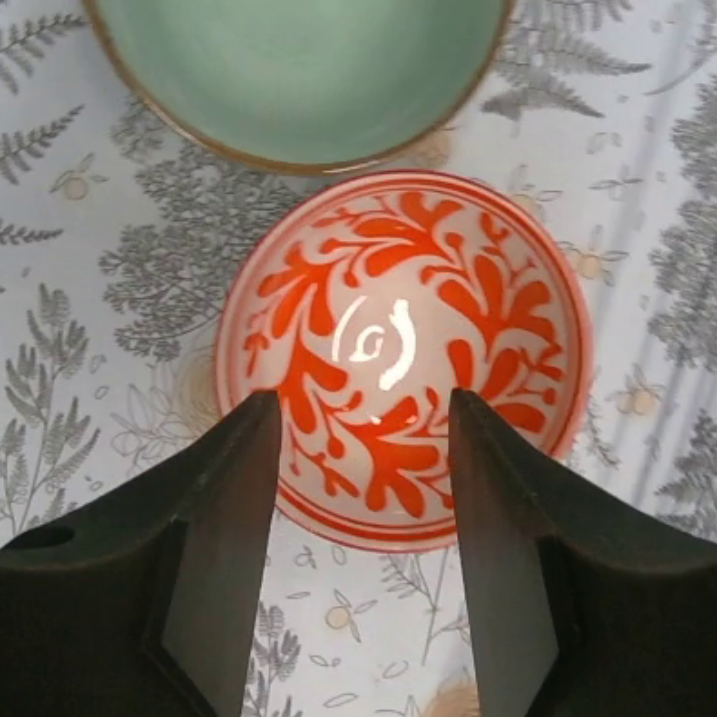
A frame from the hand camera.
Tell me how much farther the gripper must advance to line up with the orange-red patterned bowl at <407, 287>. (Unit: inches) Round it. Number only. 3
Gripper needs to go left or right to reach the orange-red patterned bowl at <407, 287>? right
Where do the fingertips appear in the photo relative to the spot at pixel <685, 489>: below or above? above
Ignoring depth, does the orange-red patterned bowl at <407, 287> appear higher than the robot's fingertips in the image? yes
